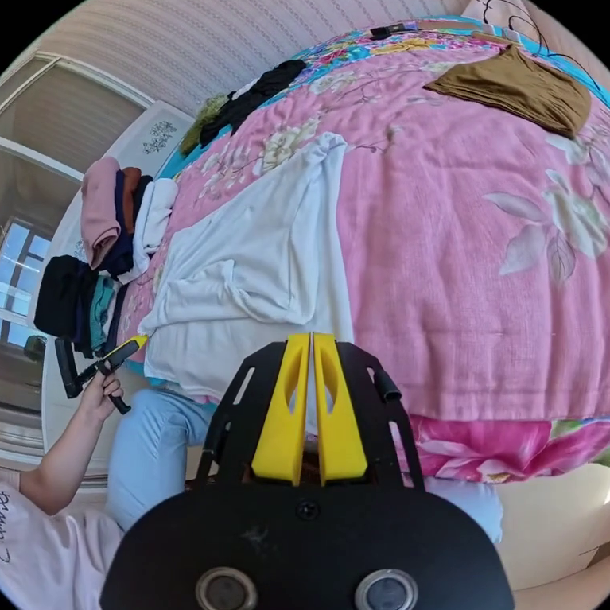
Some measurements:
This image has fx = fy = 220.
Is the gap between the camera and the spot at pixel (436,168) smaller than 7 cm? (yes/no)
No.
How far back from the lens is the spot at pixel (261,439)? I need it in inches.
~2.4 in.
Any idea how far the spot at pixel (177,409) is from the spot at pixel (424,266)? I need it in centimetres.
~53.7 cm.
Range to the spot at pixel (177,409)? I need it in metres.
~0.424 m.
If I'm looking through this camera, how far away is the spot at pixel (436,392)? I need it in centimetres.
~11.9 cm.
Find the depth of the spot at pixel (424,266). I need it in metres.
~0.138 m.
